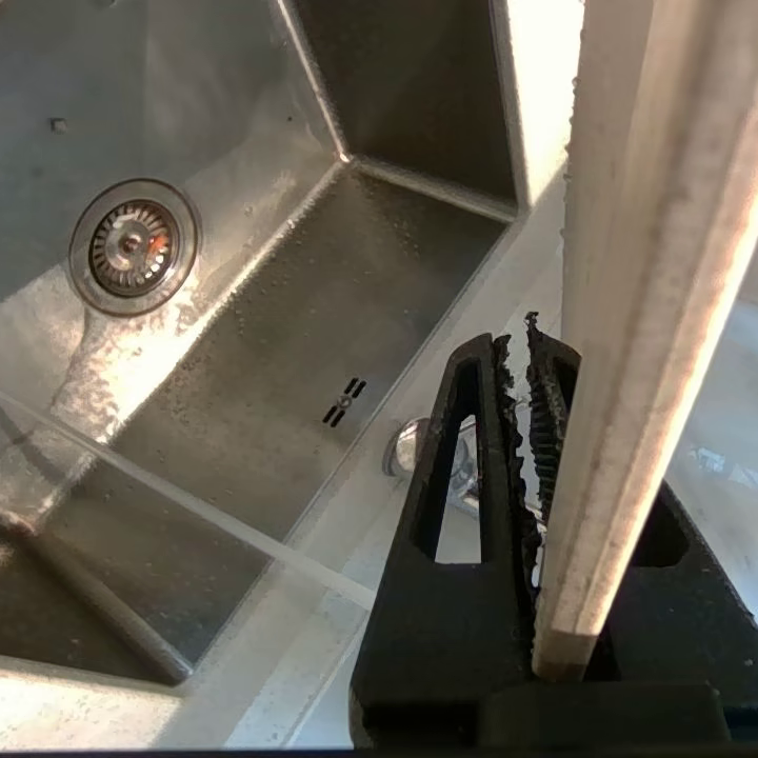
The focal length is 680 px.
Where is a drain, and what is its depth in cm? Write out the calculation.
Location: (134, 240)
Endpoints: (118, 315), (147, 180)
Size in the image = √((147 - 118)² + (315 - 180)²) = 138 px
Physical size ≈ 11.3 cm
Depth = focal length × physical size / size in the image = 680 × 11.3 / 138 = 55.7 cm
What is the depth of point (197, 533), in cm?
55.6
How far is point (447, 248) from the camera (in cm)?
65.6
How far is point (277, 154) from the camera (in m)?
0.64
